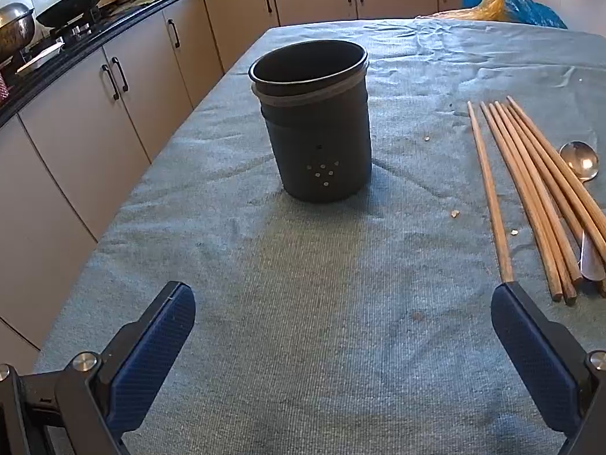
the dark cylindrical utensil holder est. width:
2.8 inches
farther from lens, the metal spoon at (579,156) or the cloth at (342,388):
the metal spoon
